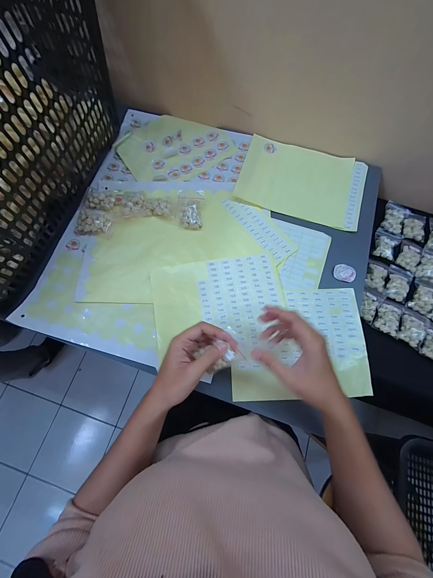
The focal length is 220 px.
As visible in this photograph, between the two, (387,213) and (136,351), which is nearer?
(136,351)

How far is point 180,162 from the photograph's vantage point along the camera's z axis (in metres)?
0.45

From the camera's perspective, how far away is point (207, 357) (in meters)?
0.26

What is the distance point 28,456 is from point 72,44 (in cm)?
154.2

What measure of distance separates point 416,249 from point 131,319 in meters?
0.57

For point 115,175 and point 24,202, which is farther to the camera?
point 115,175

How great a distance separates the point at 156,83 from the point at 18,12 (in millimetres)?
280

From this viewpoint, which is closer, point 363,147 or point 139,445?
point 139,445

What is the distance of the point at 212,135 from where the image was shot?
463 millimetres

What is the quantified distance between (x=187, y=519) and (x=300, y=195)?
18.74 inches

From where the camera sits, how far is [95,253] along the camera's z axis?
1.272 ft

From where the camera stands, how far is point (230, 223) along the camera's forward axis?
1.338 feet

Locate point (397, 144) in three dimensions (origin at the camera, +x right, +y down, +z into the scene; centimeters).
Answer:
(66.8, -53.1, 82.6)

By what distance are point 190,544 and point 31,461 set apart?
1399 mm

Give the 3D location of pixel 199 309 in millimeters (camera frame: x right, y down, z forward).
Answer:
(-27, 32, 358)

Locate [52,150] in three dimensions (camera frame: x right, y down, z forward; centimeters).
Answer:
(-22.9, -19.3, 31.2)

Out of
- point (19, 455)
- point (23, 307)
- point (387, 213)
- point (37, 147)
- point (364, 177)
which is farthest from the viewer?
point (19, 455)

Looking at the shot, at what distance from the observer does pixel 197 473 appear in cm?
21.8

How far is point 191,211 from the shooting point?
0.40m

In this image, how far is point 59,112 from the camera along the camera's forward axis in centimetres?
30.4

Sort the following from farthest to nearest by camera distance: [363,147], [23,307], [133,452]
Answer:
[363,147]
[23,307]
[133,452]

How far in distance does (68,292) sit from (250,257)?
30.8 centimetres

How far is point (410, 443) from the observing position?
43.3cm
